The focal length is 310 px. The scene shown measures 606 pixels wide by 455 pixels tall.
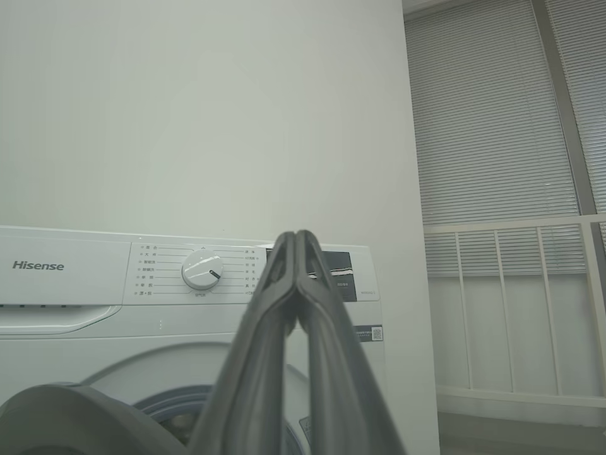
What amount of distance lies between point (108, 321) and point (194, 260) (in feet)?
0.416

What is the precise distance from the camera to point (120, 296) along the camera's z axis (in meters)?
0.407

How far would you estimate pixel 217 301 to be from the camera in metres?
0.452

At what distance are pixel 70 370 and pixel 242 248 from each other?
10.16 inches

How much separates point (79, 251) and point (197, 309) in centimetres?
17.0

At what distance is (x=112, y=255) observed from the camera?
16.42 inches

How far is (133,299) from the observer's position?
0.412 metres

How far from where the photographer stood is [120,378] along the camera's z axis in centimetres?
39.8

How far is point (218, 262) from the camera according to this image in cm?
46.2

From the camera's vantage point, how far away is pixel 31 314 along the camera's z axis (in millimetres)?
366

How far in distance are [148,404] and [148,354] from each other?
6.6 cm

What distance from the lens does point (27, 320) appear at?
14.29 inches

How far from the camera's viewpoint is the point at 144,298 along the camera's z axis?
418mm

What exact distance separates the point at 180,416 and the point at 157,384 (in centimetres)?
5.3

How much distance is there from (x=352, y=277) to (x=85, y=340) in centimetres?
39.3

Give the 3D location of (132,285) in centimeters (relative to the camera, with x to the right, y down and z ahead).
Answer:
(-22.7, 7.7, 41.6)

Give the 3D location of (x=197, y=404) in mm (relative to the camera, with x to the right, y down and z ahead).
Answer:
(-144, 241, 425)

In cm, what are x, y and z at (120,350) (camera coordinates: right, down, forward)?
(-22.9, 15.5, 39.2)
